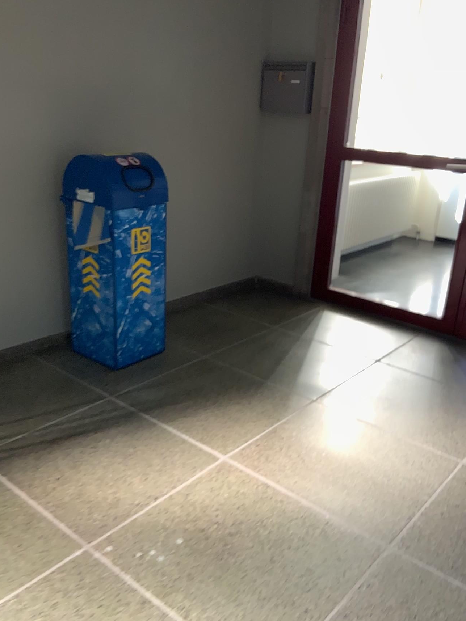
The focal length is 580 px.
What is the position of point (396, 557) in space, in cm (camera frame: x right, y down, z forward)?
(53, 81, 190)

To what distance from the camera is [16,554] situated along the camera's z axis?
1.83m

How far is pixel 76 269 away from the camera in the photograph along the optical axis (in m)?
3.05

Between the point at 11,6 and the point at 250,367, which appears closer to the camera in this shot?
the point at 11,6

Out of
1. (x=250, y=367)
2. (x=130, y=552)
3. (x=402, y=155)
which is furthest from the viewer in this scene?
(x=402, y=155)

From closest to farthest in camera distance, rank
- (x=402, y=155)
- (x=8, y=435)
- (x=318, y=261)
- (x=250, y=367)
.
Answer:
1. (x=8, y=435)
2. (x=250, y=367)
3. (x=402, y=155)
4. (x=318, y=261)

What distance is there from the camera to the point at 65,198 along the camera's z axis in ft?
9.77

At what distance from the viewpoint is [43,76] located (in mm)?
2871

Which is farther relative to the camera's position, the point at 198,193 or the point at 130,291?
the point at 198,193

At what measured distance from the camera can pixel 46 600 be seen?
5.46ft

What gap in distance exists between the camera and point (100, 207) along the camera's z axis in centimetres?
280

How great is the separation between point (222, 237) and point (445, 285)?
1.57 meters

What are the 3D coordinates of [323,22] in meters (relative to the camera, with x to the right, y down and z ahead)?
(0.59, -1.88, 3.84)

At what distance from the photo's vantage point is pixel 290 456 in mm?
2417

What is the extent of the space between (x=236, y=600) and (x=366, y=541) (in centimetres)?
52

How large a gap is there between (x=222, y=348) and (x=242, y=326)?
0.38 m

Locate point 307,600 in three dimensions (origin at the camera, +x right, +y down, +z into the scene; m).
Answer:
(0.22, 0.86, 1.71)

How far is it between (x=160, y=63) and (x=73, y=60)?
61cm

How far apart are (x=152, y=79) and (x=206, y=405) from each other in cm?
193

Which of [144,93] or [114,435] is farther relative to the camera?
[144,93]

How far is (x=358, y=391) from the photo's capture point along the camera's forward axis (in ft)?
9.79

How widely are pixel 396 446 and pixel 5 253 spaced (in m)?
2.10

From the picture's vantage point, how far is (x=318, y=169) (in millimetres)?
4074
